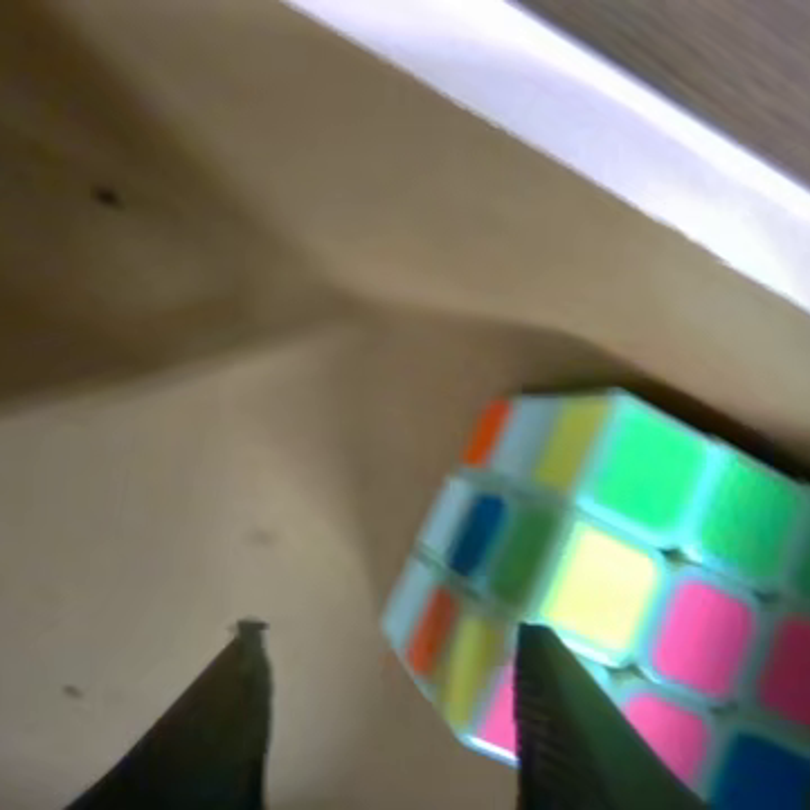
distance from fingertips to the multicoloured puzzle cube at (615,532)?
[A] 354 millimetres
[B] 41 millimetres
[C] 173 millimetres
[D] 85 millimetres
[B]
